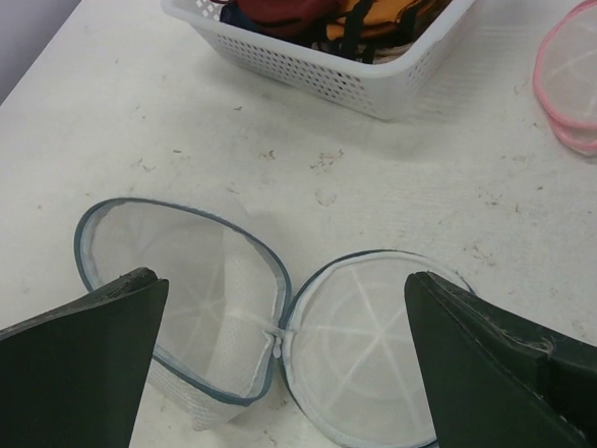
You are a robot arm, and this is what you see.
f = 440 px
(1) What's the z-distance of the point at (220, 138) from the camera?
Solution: 53.0 centimeters
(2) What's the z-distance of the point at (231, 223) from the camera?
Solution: 34.6 centimeters
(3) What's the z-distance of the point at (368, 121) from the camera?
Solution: 48.3 centimeters
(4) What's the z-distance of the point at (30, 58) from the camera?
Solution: 79.2 centimeters
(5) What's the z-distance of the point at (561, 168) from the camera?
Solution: 39.3 centimeters
